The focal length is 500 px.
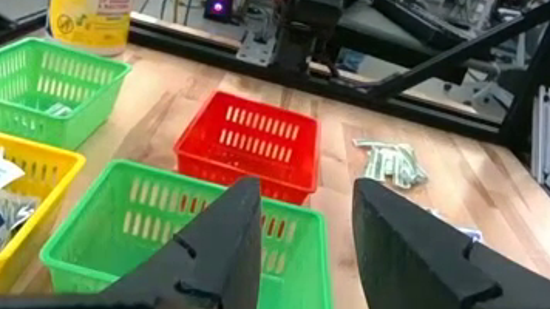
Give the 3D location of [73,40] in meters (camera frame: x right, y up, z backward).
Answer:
(-0.268, 0.151, -0.647)

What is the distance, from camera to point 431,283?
7.0cm

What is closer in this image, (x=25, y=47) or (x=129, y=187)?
(x=129, y=187)

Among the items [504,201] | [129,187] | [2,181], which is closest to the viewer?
[2,181]

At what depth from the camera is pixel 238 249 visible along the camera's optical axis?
74mm

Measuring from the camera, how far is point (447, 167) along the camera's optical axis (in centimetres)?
66.5

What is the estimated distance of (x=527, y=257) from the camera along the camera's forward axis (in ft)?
1.687

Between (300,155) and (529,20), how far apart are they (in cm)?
46.5

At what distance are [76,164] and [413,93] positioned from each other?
0.640m

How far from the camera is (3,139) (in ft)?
1.092

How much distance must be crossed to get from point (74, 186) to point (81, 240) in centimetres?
11.7

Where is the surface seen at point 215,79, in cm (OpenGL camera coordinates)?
(-8.6, 10.9, -71.6)

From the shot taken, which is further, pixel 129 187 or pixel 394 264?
pixel 129 187

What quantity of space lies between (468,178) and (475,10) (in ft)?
12.527

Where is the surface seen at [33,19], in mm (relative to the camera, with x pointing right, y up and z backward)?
(-344, 192, -686)

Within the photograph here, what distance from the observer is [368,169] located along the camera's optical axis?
1.927 ft

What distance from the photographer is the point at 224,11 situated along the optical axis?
4.025 meters

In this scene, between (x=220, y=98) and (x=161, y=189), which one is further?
(x=220, y=98)

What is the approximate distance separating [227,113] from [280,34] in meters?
0.292

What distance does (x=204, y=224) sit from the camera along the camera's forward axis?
0.082 metres

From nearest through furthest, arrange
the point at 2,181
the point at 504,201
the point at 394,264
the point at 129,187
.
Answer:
the point at 394,264 < the point at 2,181 < the point at 129,187 < the point at 504,201

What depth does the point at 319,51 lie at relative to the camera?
80.4 cm

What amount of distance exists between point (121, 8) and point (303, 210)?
0.446 meters
